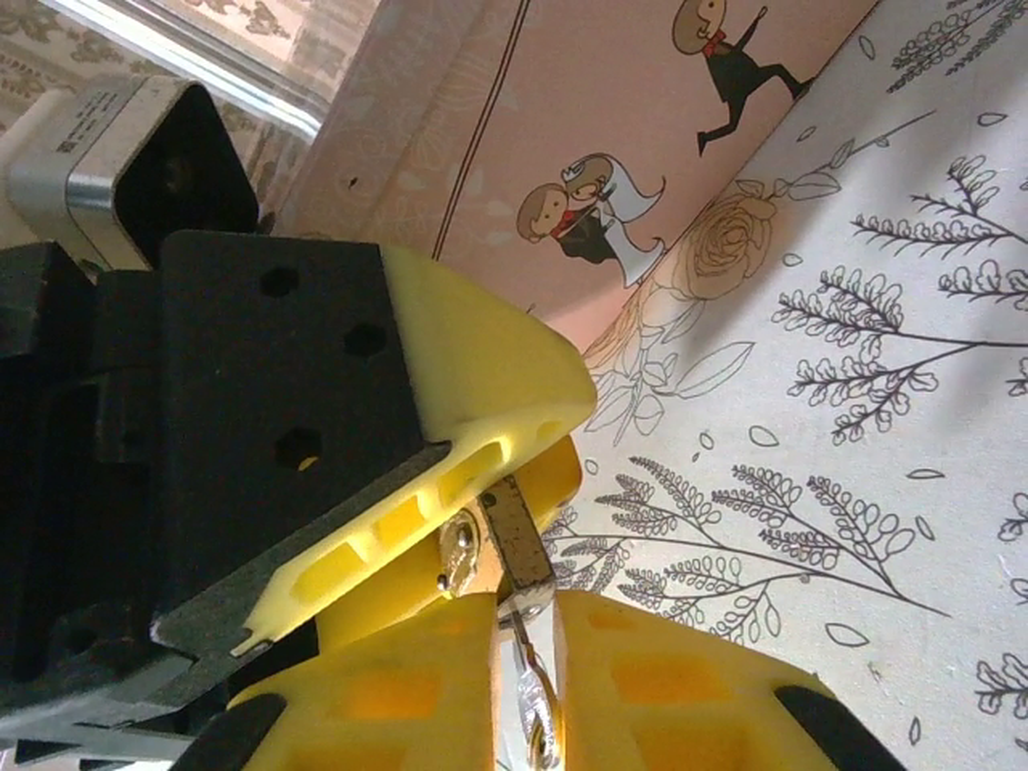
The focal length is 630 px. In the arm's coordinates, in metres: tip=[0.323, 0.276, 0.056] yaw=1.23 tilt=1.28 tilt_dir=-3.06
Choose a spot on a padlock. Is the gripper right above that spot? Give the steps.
Padlock: at (458, 558)
Spot straight below the gripper: (526, 623)
Error right in the picture ~ -0.012 m
Error up in the picture ~ 0.012 m
Picture right, in the arm's axes = (cos(yaw), sin(yaw)) = (cos(1.23), sin(1.23)) = (0.334, 0.942)
Picture up, in the arm's axes = (-sin(yaw), cos(yaw)) = (-0.942, 0.334)
Move = error right * picture right + error up * picture up = -0.012 * (0.334, 0.942) + 0.012 * (-0.942, 0.334) = (-0.015, -0.007) m
New position = tip + move = (0.323, 0.276) + (-0.015, -0.007) = (0.308, 0.269) m
Length of the move = sqrt((-0.015)**2 + (-0.007)**2) = 0.017 m
Lined up (within 0.02 m)? 0.017 < 0.02, so yes
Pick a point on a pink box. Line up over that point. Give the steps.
Pink box: at (644, 129)
Spot straight below the gripper: (526, 623)
Error right in the picture ~ 0.032 m
Error up in the picture ~ 0.097 m
Picture right, in the arm's axes = (cos(yaw), sin(yaw)) = (cos(1.23), sin(1.23)) = (0.334, 0.942)
Picture up, in the arm's axes = (-sin(yaw), cos(yaw)) = (-0.942, 0.334)
Move = error right * picture right + error up * picture up = 0.032 * (0.334, 0.942) + 0.097 * (-0.942, 0.334) = (-0.081, 0.063) m
New position = tip + move = (0.323, 0.276) + (-0.081, 0.063) = (0.242, 0.339) m
Length of the move = sqrt((-0.081)**2 + 0.063**2) = 0.103 m
Already lined up (within 0.02 m)? 0.103 >= 0.02, so no
